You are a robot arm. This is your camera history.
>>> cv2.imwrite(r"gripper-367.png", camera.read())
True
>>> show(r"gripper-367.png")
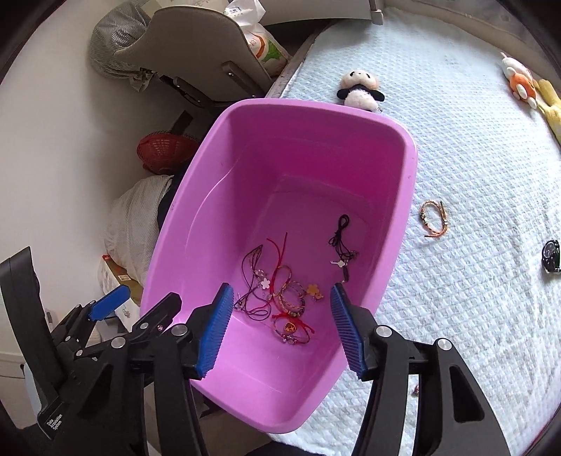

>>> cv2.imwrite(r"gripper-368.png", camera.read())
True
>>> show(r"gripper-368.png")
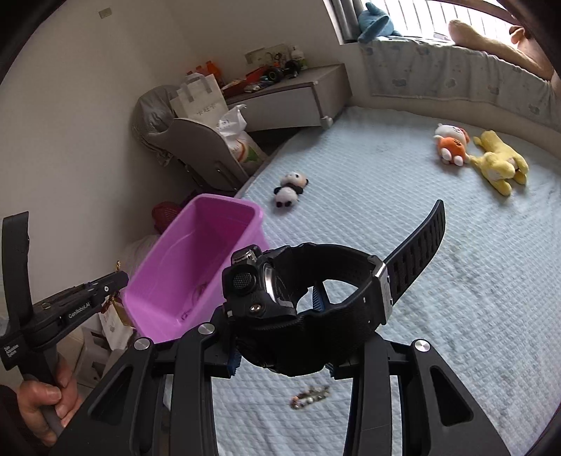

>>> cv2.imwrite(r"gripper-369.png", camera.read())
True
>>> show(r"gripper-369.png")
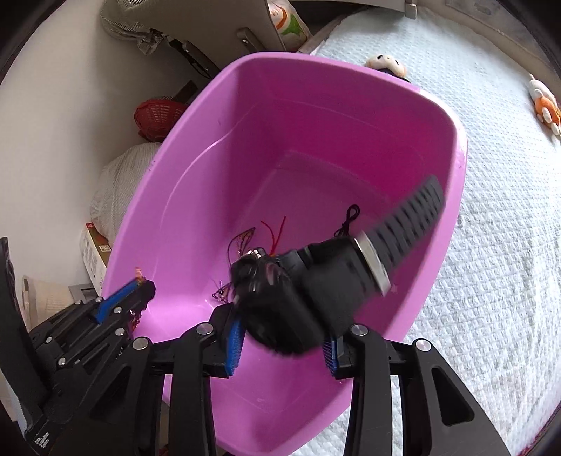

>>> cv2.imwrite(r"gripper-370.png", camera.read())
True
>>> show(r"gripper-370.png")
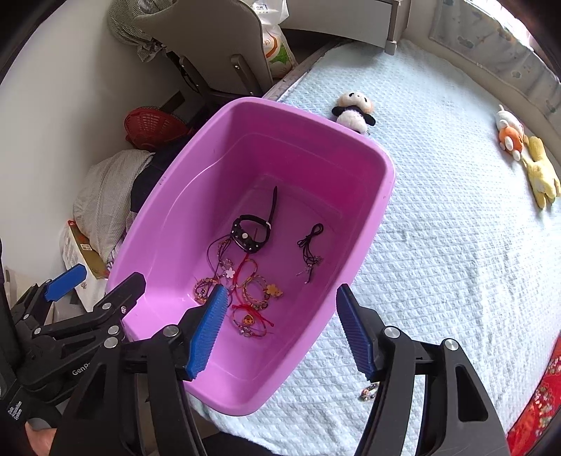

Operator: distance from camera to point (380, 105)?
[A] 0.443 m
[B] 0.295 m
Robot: A
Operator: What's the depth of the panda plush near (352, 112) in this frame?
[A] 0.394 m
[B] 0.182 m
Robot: A
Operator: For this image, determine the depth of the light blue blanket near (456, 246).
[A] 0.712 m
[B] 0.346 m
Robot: B
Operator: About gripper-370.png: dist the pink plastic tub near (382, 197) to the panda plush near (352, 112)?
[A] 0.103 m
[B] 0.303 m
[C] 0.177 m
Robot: B
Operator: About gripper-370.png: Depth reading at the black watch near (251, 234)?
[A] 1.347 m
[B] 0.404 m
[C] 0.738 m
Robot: B
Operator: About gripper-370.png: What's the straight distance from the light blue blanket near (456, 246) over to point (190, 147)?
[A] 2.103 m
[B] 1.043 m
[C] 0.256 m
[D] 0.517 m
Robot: D
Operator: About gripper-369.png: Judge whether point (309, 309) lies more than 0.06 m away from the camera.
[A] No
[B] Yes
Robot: B
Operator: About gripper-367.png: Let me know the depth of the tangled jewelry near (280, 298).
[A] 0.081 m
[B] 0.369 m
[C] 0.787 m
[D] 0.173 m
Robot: B
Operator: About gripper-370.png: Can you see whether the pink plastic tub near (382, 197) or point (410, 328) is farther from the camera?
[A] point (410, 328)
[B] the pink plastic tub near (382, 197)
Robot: A
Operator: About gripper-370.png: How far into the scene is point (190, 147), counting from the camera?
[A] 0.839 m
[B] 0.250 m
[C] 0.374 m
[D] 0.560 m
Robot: B
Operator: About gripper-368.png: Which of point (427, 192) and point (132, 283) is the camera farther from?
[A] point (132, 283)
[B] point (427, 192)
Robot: B
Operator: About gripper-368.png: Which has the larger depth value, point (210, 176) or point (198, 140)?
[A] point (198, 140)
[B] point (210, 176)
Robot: B
